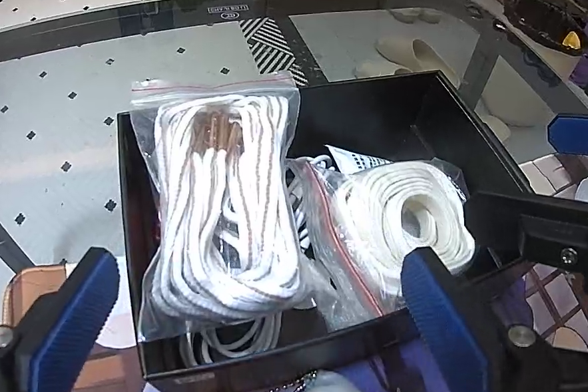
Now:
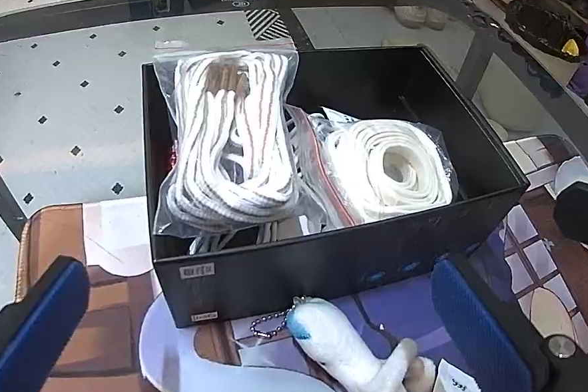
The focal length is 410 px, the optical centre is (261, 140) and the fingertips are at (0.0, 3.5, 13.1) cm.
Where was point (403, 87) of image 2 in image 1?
[415, 115]
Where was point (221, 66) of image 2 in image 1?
[209, 115]
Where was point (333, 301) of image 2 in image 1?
[347, 372]
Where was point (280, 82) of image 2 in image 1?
[279, 137]
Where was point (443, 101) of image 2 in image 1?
[461, 132]
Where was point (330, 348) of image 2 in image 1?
out of view
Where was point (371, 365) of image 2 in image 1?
out of view
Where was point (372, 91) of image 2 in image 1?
[381, 121]
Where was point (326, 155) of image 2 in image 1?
[336, 213]
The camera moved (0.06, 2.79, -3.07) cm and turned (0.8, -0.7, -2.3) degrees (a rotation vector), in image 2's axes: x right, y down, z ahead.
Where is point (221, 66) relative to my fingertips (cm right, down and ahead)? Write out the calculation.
Match in image 1: (209, 115)
Lens distortion: small
Corrected for the turn = (209, 115) rotated by (-0.8, 0.7, 2.3) degrees = (215, 119)
Disparity in y = 119 - 66 = 53 px
Pixels from centre = 119 - 140 = -21 px
Depth = (focal length * move down - pixels from centre * move ahead) / disparity = (410 * 2.79 - (-21) * (-3.07)) / 53 = (1143.9 - 64.47) / 53 = 1079.43 / 53 = 20.4 cm
Right of the camera = (x - centre x) * depth / focal length = (221 - 261) * 20.4 / 410 = -2.0 cm
Down from the camera = (y - centre y) * depth / focal length = (66 - 140) * 20.4 / 410 = -3.7 cm
From the fingertips = (right, down, depth) - fingertips = (-2.0, -3.7, 20.4) - (0.0, 3.5, 13.1) = (-2.0, -7.2, 7.3) cm
Between the fingers? no
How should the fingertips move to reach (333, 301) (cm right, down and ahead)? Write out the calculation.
Match in image 1: (347, 372)
Lens distortion: too large to triangulate
Depth by eye ~ 20.0 cm
Right of the camera ~ 3.8 cm
Down from the camera ~ 8.4 cm
From the fingertips = (right, down, depth) - fingertips = (3.8, 8.4, 20.0) - (0.0, 3.5, 13.1) = (3.8, 4.9, 6.9) cm
Between the fingers? no
